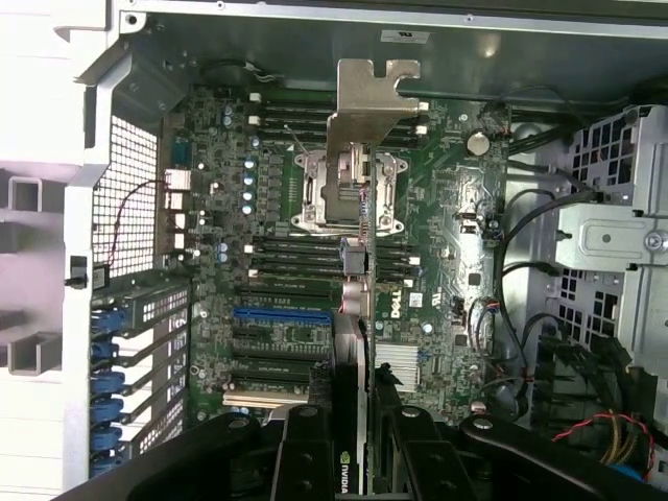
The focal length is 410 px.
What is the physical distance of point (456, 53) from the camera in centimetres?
27.4

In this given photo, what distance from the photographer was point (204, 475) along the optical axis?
87 millimetres

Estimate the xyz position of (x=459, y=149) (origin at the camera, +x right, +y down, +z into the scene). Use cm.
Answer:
(11.5, -9.6, 37.3)

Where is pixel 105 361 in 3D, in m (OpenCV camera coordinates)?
(-0.155, 0.072, 0.278)

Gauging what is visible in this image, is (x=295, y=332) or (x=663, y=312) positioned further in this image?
(x=295, y=332)

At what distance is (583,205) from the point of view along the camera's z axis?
0.959ft

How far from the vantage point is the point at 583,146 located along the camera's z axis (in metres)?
0.361

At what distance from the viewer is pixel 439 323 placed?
0.383 m

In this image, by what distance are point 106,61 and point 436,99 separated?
26.2 cm

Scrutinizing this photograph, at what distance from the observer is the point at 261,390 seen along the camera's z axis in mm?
391

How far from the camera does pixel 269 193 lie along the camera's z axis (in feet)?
1.230

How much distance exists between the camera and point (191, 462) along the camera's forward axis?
84 mm

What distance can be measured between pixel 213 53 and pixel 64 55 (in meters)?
0.205

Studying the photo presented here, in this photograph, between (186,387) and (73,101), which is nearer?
(73,101)

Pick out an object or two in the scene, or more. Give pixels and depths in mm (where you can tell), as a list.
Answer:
- green motherboard [449, 240]: 378 mm
- gpu [355, 266]

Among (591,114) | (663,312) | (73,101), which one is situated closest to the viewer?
(73,101)

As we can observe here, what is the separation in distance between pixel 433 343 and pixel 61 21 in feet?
1.190

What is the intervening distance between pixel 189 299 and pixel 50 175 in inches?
7.38
